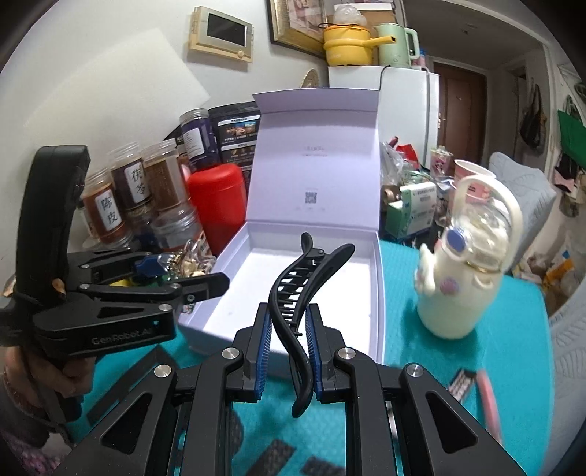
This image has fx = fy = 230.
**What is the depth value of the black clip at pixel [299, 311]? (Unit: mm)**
109

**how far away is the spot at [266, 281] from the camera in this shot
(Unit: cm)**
33.9

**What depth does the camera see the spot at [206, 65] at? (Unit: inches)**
16.2

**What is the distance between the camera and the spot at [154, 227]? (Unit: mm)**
304

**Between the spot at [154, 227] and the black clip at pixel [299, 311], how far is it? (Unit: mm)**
297

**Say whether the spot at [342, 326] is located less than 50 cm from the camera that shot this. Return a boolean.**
true

